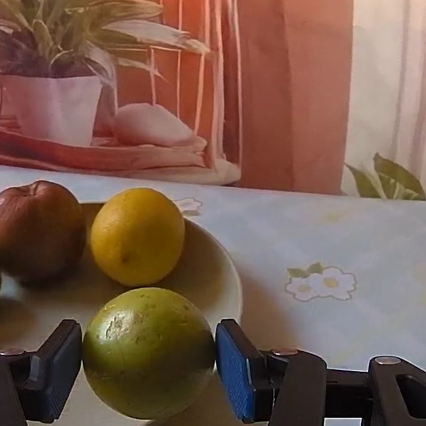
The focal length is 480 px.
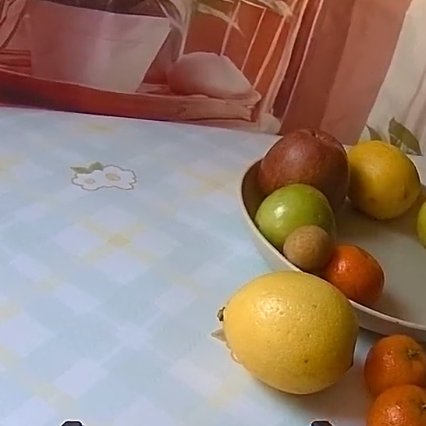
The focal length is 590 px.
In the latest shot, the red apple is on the right.
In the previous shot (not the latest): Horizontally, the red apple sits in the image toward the left.
